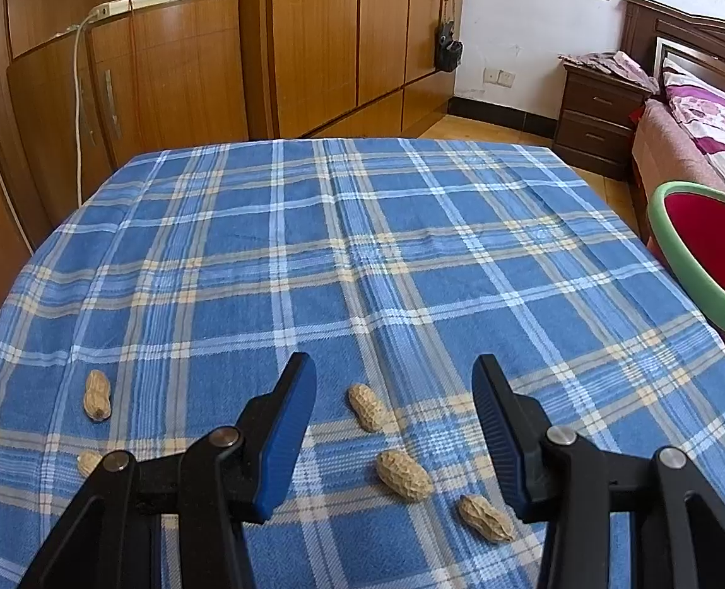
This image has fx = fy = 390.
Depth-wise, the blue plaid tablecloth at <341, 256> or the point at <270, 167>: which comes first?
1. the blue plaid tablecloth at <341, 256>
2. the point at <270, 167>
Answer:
1
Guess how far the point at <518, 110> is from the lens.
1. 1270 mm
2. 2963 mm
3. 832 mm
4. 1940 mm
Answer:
4
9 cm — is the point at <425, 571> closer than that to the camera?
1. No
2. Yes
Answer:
1
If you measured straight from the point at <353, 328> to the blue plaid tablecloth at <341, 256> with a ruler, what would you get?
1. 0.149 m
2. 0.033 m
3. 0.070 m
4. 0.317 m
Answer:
3
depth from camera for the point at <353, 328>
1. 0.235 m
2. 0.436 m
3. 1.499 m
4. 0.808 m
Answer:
1
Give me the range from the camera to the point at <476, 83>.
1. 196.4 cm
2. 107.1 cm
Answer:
1
